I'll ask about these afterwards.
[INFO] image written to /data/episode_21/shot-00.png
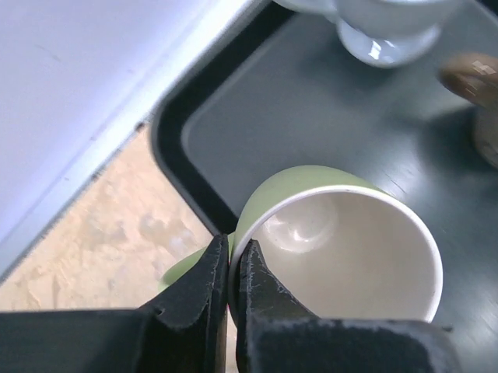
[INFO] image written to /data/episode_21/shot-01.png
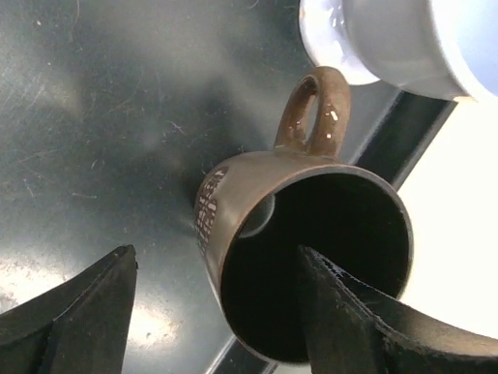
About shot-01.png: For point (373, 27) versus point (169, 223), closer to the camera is point (373, 27).
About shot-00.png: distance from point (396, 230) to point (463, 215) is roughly 3.8 inches
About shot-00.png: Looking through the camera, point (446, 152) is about 8.2 inches away.
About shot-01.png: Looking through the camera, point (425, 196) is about 9.9 inches away.
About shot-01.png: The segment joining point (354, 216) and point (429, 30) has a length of 2.7 inches.
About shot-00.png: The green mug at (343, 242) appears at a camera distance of 7.2 inches.
